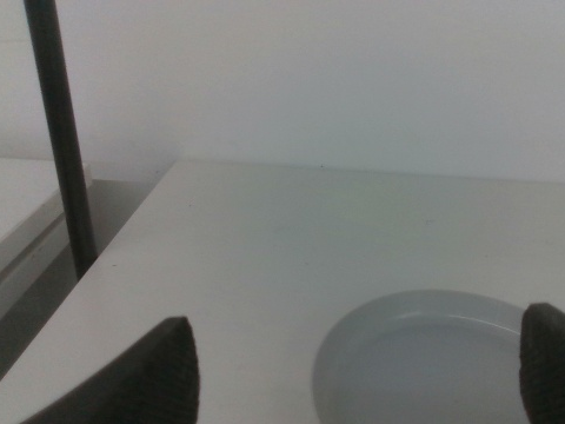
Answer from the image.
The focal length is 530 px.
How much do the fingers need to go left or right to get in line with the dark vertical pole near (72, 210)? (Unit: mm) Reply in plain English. Seen from the wrist camera, the dark vertical pole near (72, 210) is offset from the fingertips by 218 mm left.
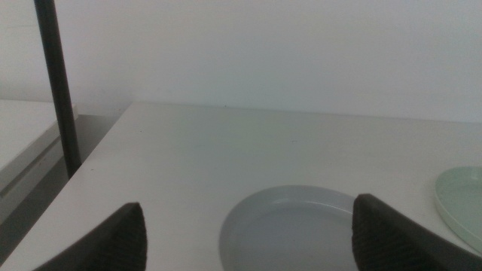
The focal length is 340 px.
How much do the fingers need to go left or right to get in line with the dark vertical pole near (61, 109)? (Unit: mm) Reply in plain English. Seen from the wrist camera, the dark vertical pole near (61, 109) is offset from the fingertips by 216 mm left.
